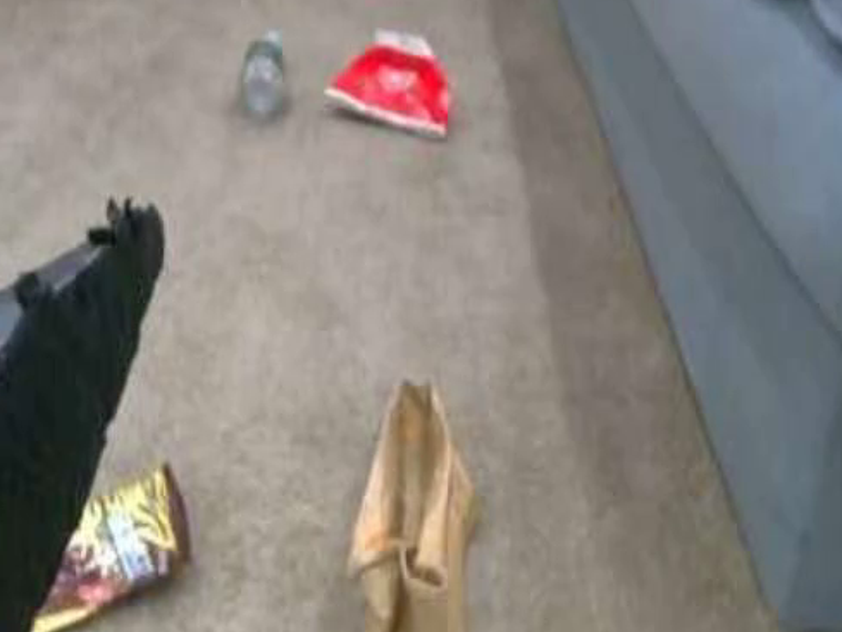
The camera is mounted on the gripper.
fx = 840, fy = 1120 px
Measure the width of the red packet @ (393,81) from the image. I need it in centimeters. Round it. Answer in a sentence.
I'd say 14 centimetres.
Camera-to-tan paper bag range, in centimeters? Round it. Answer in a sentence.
It's roughly 51 centimetres from the lens.
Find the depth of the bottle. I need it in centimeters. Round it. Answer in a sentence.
It's roughly 109 centimetres from the lens.
